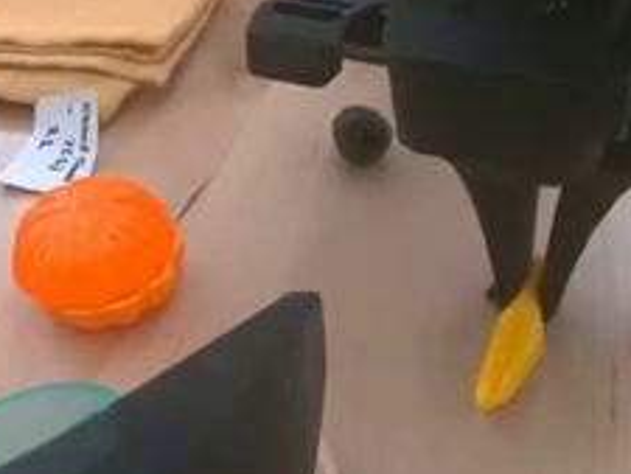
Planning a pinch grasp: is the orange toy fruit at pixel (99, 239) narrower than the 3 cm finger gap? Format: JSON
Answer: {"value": false}
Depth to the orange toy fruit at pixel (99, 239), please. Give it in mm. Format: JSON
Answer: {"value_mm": 287}
